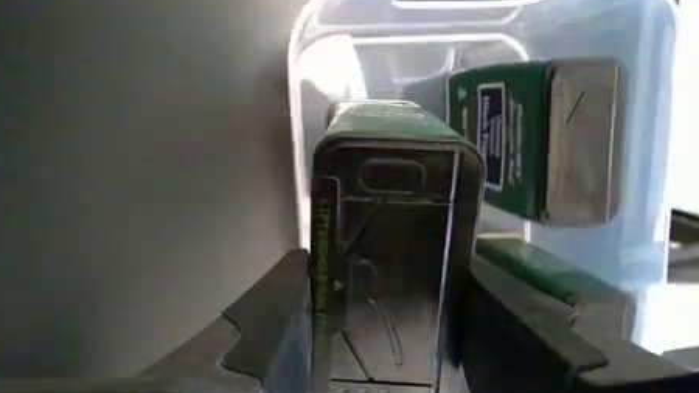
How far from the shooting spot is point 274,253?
0.799ft

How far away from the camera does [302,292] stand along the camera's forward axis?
8.6 cm

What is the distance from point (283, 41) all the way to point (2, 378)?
7.90 inches

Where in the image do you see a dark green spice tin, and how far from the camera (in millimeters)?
[392,263], 88 millimeters

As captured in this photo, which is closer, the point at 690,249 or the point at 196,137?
the point at 196,137

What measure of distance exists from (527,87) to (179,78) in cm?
14.5

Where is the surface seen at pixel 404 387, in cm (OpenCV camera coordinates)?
(1.0, 3.5, 9.4)

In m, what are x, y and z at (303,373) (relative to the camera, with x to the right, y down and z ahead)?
(-0.008, 0.032, 0.091)

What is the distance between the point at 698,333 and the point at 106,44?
0.371 m

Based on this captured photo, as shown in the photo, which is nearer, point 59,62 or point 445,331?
point 445,331

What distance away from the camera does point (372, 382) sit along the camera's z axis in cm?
9.4

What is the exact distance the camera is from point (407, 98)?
0.786 ft

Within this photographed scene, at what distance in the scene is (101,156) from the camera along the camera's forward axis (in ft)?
0.716

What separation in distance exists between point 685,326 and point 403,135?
1.043 ft

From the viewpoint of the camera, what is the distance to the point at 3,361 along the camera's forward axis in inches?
8.77

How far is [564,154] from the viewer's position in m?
0.166

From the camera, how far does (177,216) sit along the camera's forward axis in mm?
230

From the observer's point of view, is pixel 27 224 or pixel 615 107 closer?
pixel 615 107
